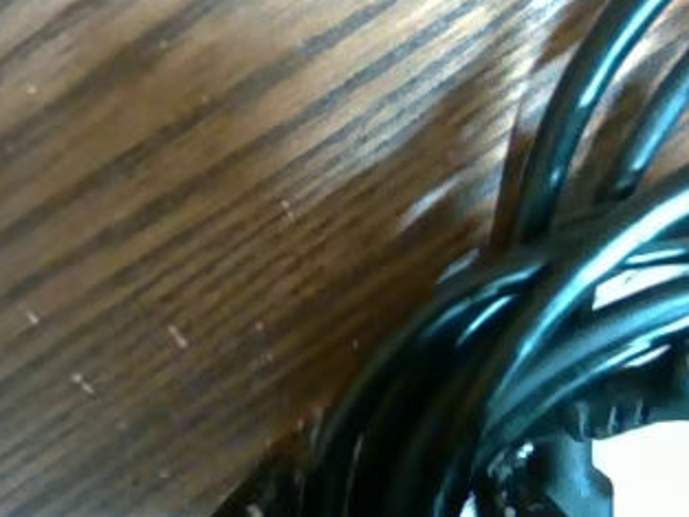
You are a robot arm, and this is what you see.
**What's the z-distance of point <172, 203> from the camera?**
8.3 centimeters

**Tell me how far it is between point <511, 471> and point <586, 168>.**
3.8 centimeters

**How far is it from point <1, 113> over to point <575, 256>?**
6.3 centimeters

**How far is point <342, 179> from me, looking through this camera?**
8.4 centimeters

